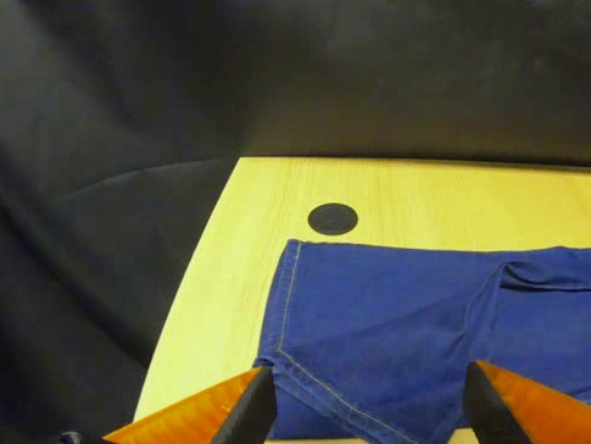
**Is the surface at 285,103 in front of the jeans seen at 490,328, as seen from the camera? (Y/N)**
N

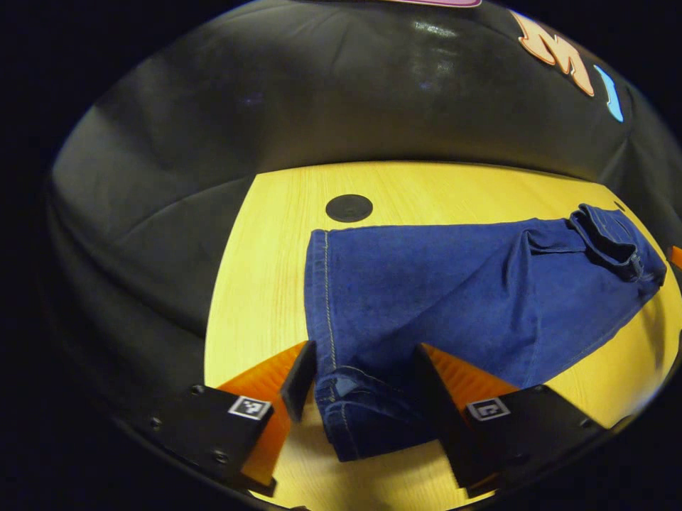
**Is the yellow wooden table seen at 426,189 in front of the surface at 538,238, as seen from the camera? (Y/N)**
N

